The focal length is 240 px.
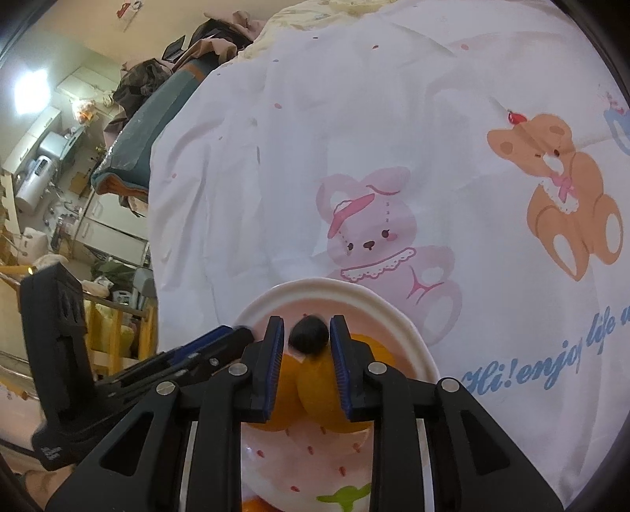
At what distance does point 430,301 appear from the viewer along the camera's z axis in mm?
139

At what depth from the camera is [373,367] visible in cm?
7.8

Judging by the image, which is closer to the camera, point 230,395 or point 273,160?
point 230,395

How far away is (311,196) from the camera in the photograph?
23.1 centimetres

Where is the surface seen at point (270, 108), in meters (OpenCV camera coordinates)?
(-0.045, -0.195, 0.263)

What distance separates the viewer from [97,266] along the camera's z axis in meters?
1.621

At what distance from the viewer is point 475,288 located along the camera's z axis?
0.398ft

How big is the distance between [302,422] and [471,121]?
28.4 centimetres

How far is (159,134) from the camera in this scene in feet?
1.256

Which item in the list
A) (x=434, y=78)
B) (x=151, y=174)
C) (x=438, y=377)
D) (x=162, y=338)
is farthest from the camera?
(x=151, y=174)

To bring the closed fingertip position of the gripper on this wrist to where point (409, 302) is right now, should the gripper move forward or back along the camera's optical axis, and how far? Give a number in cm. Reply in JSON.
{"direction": "forward", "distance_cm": 2.0}

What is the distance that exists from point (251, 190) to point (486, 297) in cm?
25.9

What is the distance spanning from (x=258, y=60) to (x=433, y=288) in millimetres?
600

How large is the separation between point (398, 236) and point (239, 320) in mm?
151

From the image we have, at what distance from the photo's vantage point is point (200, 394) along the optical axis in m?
0.067

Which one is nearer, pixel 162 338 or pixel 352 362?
pixel 352 362

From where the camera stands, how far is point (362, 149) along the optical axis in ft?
0.676

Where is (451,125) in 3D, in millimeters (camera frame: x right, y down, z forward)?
(120, -113, 151)

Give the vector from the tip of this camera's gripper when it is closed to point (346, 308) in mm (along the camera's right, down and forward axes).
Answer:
(27, -4, 36)

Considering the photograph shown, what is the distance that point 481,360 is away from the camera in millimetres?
107

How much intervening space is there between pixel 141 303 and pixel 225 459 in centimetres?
223.6

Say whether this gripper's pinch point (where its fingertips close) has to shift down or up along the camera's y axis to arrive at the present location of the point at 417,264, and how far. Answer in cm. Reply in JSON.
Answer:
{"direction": "up", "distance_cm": 3.5}

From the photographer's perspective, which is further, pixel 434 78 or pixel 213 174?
pixel 213 174

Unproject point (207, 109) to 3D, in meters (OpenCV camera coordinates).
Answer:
(-0.201, -0.312, 0.395)

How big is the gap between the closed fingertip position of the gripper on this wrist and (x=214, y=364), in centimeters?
6.5

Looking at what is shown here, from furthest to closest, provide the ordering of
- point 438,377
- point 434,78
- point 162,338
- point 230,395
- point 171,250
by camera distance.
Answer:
1. point 171,250
2. point 162,338
3. point 434,78
4. point 438,377
5. point 230,395

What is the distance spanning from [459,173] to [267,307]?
0.613 ft
